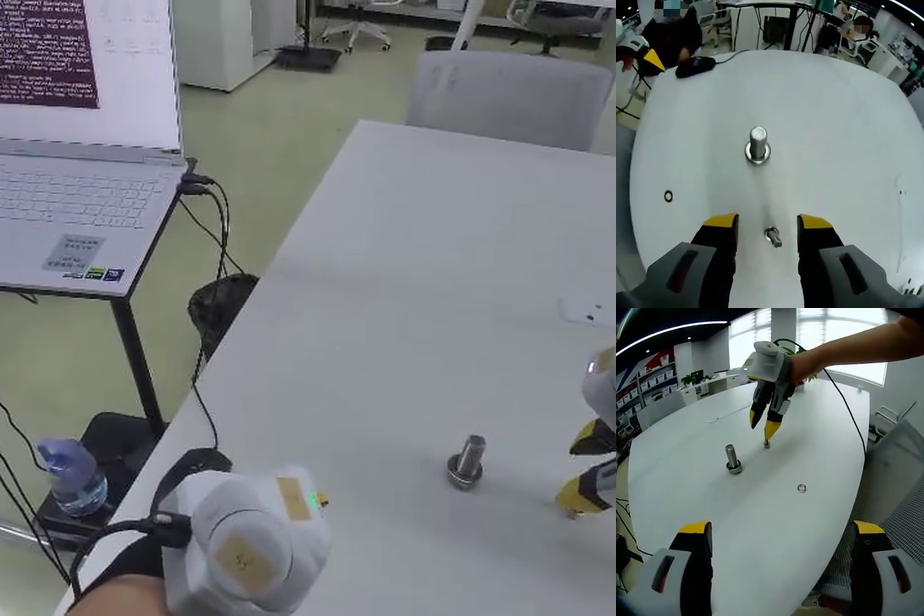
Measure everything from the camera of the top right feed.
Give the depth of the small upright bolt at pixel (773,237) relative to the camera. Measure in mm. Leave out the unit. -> 124
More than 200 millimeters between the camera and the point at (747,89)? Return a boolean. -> True
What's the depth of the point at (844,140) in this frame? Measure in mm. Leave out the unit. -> 231
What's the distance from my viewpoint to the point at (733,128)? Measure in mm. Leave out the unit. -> 213
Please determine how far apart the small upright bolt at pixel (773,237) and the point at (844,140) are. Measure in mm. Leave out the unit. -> 207
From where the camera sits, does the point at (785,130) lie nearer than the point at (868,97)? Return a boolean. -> True
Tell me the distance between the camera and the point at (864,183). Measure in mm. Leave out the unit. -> 204
